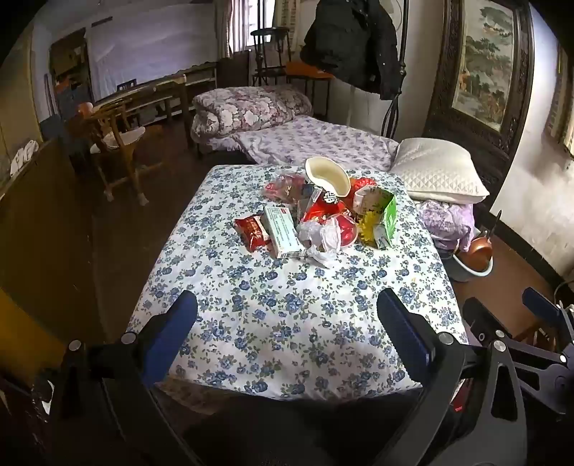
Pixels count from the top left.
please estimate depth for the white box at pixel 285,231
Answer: roughly 13.1 in
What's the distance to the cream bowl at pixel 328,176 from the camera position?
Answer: roughly 14.5 in
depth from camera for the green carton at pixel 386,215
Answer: roughly 11.7 in
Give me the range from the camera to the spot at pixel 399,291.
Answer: roughly 11.0 in
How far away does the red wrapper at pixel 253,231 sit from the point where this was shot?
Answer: roughly 13.2 in
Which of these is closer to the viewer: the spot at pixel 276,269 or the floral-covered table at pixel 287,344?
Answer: the floral-covered table at pixel 287,344
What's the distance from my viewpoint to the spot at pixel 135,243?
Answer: roughly 39.8 in
